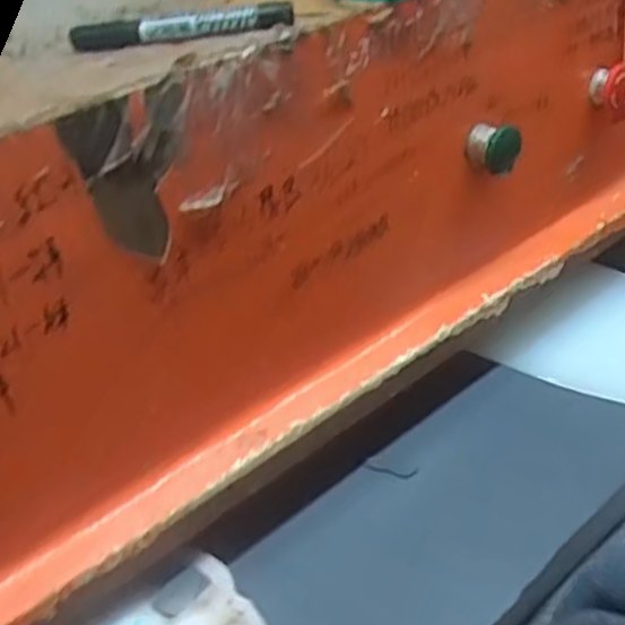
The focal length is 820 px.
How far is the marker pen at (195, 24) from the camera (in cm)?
48.1
